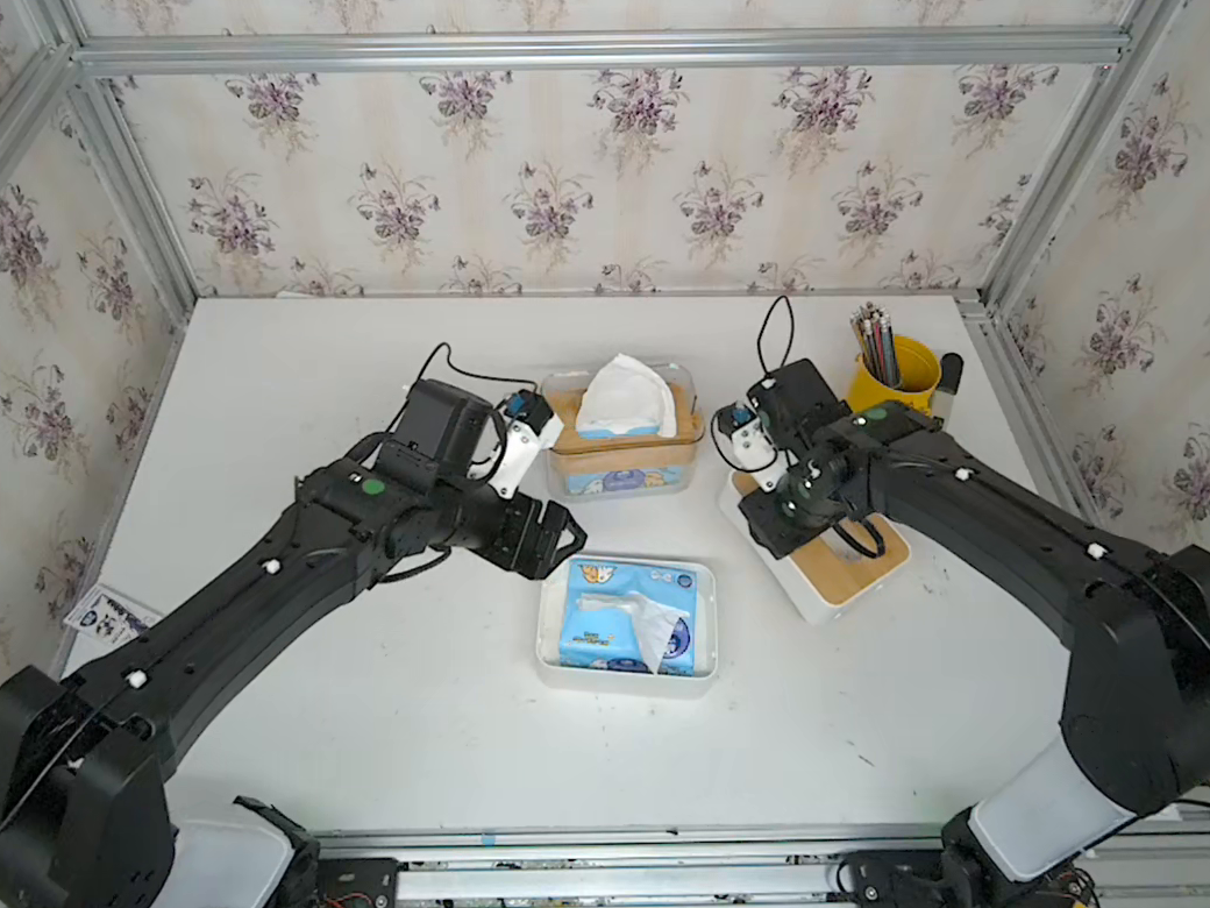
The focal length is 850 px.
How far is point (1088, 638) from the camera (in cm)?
45.6
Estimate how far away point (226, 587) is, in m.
0.500
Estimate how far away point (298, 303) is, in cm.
124.6
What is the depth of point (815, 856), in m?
0.782
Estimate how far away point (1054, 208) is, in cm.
112.9
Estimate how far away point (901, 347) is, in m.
1.022
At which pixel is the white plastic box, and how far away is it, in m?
(606, 616), 0.849 m
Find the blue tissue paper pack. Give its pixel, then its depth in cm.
(626, 396), 98.4 cm
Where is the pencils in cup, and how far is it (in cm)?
(873, 330), 96.9 cm
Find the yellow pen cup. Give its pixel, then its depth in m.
(917, 371), 1.018 m
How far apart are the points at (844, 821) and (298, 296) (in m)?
0.960
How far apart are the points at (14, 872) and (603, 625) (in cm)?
52.4
